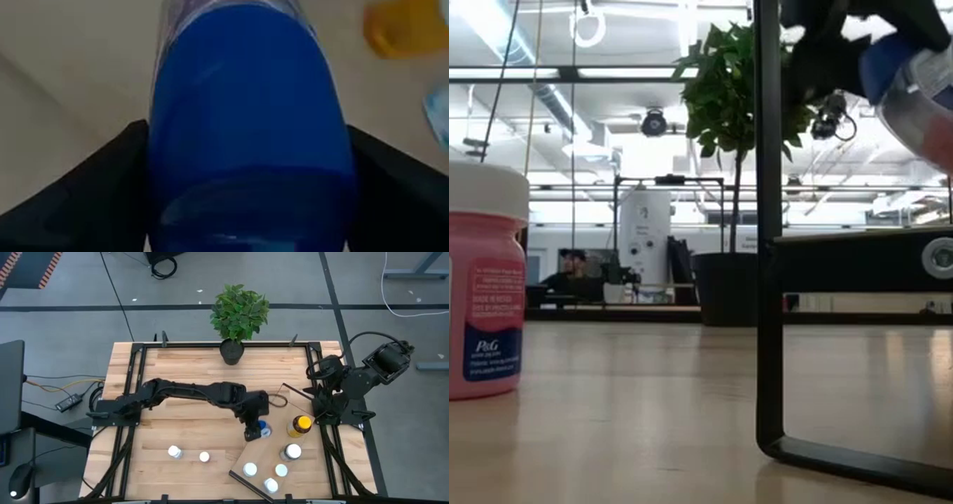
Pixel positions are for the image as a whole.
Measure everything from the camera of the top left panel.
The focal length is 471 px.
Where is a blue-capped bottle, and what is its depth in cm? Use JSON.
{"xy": [243, 159], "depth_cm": 7.7}
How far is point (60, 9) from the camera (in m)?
0.216
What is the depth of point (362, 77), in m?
0.275
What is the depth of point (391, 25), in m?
0.263
